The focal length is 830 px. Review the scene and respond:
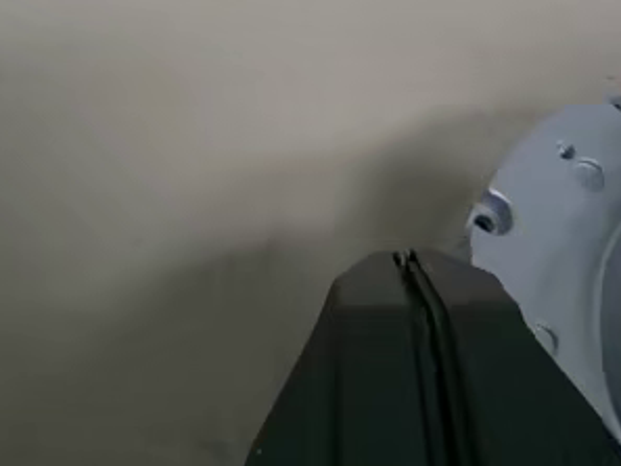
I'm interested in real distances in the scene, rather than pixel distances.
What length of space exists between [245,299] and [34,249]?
0.033m

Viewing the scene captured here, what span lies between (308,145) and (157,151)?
1.11 inches

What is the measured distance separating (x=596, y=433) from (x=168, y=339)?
7.5 cm

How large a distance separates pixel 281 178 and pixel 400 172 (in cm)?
2.4

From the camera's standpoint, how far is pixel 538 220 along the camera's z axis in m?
0.110

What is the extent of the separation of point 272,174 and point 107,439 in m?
0.055

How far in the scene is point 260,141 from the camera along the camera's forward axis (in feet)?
0.491

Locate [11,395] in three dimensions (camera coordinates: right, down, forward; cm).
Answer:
(-4.0, 2.2, 11.3)

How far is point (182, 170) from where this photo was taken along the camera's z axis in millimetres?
141

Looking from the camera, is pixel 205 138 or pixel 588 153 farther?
pixel 205 138

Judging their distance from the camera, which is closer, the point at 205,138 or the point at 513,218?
the point at 513,218

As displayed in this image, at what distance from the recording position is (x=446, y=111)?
16.7 cm

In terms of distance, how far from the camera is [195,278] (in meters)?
0.132

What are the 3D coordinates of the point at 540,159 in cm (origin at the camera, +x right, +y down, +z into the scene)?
(3.2, -1.0, 11.5)

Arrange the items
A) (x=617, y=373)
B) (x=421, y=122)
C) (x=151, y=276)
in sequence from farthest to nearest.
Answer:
(x=421, y=122) → (x=151, y=276) → (x=617, y=373)

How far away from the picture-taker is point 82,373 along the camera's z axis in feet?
0.387

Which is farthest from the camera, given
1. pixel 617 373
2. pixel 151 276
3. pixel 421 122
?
pixel 421 122

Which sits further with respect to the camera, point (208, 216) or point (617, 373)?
point (208, 216)

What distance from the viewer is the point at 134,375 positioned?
121 millimetres

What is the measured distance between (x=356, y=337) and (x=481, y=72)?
0.382 feet

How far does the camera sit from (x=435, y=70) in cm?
17.2

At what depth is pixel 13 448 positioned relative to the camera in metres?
0.110

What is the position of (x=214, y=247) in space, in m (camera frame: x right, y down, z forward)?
(-0.016, 0.002, 0.136)
